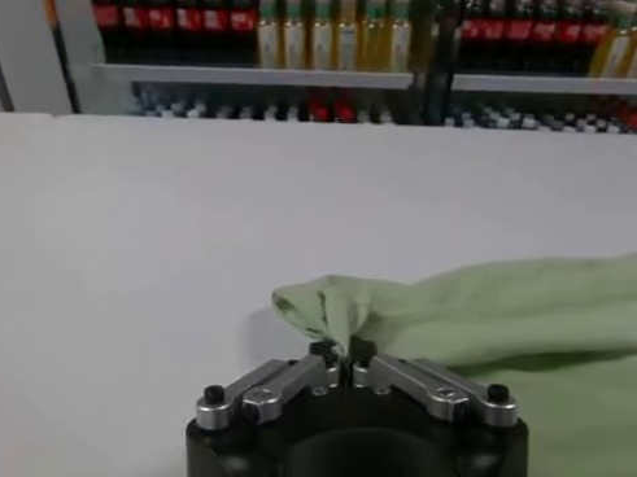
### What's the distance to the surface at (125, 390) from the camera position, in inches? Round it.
It's 9 inches away.

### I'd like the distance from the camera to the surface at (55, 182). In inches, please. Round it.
That's 16 inches.

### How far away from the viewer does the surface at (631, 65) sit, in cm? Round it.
It's about 123 centimetres away.

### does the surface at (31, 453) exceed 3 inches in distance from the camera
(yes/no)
Yes.

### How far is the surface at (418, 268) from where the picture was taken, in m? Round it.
It's 0.32 metres away.

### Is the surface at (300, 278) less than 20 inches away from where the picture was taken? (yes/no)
Yes.

